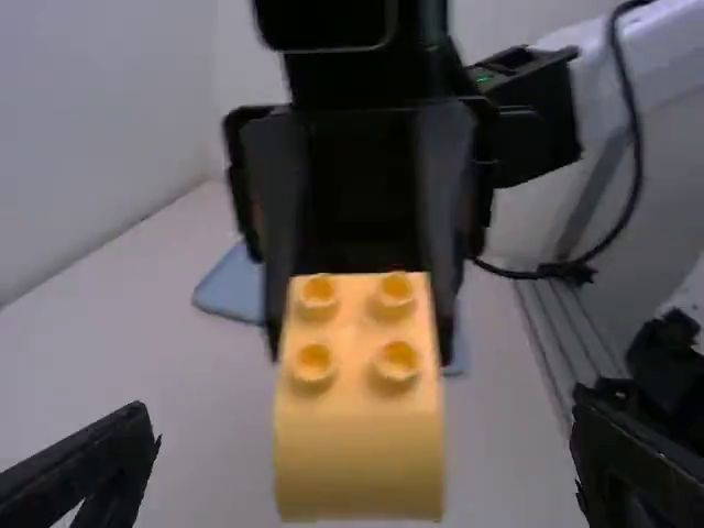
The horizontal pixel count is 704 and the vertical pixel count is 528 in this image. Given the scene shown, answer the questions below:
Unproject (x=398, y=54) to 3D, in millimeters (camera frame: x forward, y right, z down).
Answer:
(147, 13, -73)

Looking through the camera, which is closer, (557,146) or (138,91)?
(557,146)

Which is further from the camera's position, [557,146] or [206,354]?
[206,354]

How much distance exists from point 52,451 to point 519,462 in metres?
0.49

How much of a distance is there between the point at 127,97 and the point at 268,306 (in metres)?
0.69

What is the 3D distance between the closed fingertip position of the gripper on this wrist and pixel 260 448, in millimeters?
356

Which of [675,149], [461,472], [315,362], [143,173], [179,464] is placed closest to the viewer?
[315,362]

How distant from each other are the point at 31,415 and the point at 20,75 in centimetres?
35.8

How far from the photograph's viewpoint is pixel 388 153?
0.491 feet

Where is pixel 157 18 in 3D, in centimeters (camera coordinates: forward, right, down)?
(65.5, -31.4, -38.5)

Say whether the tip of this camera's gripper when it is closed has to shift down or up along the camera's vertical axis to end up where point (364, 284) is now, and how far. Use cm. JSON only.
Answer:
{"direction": "up", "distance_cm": 3.1}

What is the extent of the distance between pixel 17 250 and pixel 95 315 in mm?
124

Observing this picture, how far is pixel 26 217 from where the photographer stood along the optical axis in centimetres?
51.7

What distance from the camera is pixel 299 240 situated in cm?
10.9

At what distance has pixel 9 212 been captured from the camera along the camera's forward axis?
49.2cm

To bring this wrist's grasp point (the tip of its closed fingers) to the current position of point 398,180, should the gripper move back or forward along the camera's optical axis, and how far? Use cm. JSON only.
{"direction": "forward", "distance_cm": 6.1}

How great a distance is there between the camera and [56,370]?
43.0cm

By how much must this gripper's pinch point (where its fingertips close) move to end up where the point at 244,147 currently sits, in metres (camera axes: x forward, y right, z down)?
(0.035, -0.036, -0.071)

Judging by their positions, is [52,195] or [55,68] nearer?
[55,68]

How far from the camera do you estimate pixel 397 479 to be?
0.08 m

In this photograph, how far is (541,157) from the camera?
224 mm

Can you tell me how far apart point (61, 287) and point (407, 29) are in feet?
1.88

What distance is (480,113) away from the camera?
15.8 cm

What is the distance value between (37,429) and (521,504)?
1.490ft

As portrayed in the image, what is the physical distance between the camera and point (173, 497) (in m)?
0.35

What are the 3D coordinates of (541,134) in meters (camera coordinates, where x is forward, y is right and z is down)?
(0.216, 0.091, -0.067)

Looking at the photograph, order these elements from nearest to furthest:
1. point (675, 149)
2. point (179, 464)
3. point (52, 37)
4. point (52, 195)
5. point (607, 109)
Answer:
point (607, 109), point (179, 464), point (52, 37), point (52, 195), point (675, 149)
